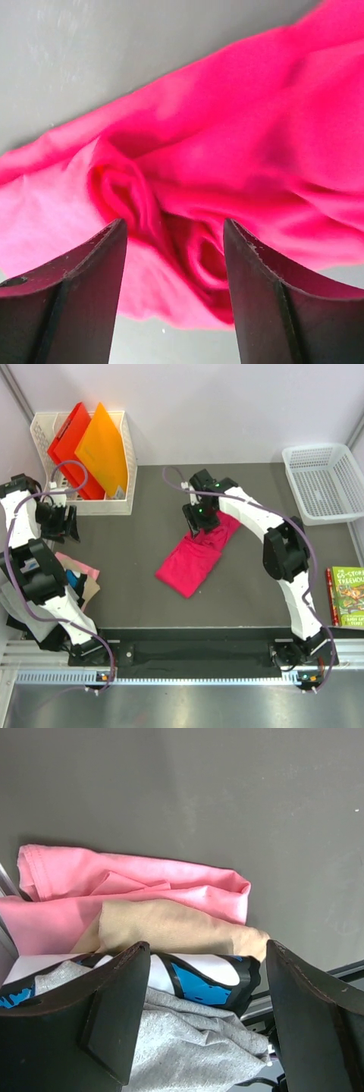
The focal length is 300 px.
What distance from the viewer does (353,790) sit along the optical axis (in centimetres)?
25.9

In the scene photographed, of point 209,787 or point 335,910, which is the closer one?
point 209,787

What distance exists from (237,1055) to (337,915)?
0.205 metres

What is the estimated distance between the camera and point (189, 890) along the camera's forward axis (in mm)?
268

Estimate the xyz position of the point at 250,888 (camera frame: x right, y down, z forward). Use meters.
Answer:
(0.070, -0.022, 0.300)

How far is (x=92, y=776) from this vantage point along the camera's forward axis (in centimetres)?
22.0

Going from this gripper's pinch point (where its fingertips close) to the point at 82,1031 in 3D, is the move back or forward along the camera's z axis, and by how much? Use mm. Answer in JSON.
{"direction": "back", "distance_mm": 74}

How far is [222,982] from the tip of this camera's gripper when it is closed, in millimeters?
107

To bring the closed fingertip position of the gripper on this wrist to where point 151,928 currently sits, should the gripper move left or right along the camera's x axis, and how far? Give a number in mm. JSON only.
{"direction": "left", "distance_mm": 36}

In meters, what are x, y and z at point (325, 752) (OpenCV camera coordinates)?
(0.119, -0.132, 0.237)

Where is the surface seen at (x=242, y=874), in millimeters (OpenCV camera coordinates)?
(59, -35, 289)

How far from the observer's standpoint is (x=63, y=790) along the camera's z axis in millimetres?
222

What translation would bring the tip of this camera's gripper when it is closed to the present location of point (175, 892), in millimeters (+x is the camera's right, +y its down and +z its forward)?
(-18, -34, 116)

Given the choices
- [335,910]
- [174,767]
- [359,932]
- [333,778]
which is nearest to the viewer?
[174,767]

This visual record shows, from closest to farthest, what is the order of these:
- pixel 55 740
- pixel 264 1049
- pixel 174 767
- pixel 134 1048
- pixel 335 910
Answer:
pixel 134 1048 → pixel 55 740 → pixel 174 767 → pixel 264 1049 → pixel 335 910

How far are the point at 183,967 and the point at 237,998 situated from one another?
0.067 m

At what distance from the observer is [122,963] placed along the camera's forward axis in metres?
0.111

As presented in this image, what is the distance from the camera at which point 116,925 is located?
22.9 cm

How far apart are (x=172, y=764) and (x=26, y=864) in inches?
5.29

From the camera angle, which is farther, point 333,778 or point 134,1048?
point 333,778

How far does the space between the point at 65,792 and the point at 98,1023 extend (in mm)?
192

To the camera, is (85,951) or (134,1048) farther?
(85,951)

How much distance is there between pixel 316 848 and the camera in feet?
0.941

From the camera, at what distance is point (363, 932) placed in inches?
14.58

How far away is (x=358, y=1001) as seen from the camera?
0.071 metres

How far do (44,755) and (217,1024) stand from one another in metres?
0.246

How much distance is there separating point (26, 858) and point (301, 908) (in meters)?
0.273
